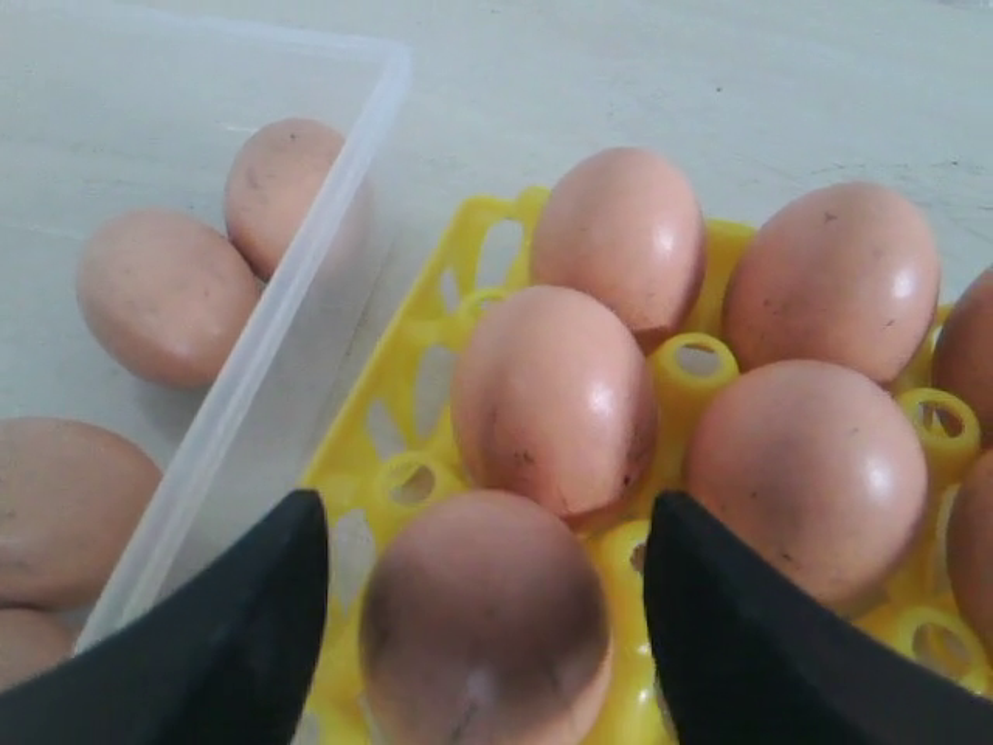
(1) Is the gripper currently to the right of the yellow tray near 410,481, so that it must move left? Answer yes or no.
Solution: Yes.
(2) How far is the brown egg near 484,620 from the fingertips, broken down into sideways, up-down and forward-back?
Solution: 0.1 centimeters to the left, 0.2 centimeters down and 1.5 centimeters back.
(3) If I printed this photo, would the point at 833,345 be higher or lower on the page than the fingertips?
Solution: In the photo, the point at 833,345 appears higher than the fingertips.
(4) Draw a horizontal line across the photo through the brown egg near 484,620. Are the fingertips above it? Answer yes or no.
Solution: Yes.
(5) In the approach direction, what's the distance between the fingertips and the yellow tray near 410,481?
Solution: 2.8 centimeters or so.
